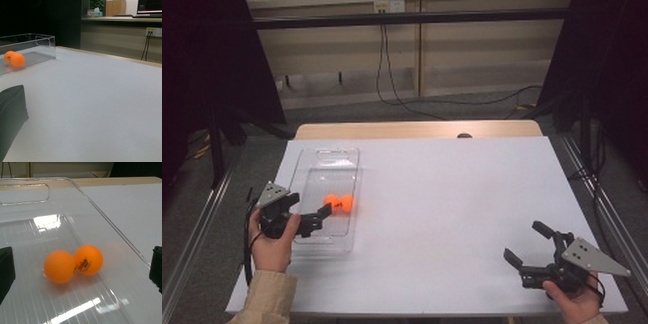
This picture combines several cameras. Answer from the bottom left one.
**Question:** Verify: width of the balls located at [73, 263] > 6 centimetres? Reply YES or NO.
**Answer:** NO

